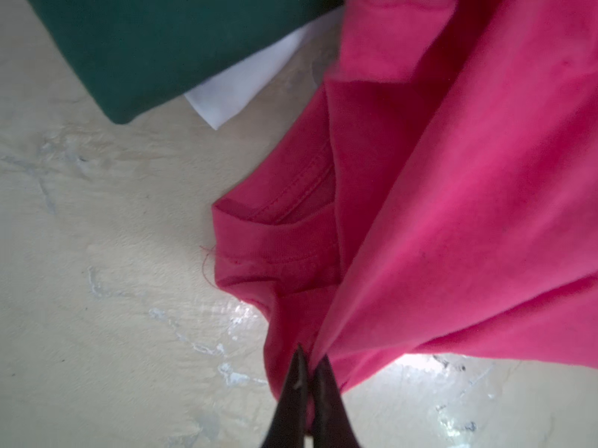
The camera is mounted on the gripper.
the white t-shirt seen at (243, 85) z-depth: 11 cm.
deeper of the point at (509, 233) and the point at (392, 372): The point at (392, 372).
the point at (109, 273) / the white t-shirt seen at (243, 85) distance: 12 cm.
